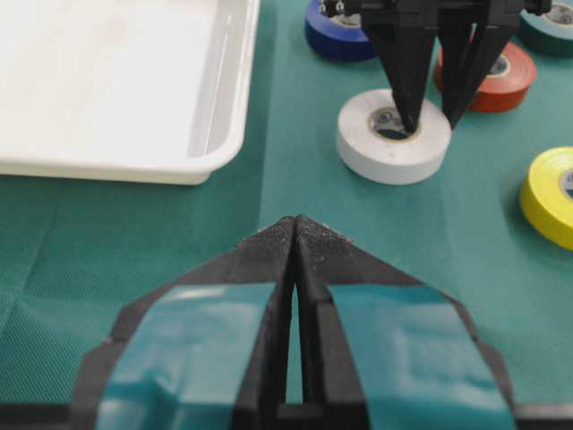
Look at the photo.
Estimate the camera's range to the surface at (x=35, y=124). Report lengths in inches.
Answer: 14.2 inches.
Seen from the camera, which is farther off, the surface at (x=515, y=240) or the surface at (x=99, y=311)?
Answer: The surface at (x=515, y=240).
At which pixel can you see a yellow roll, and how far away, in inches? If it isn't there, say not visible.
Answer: (x=551, y=192), 12.9 inches
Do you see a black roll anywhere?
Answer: No.
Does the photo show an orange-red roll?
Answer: Yes.
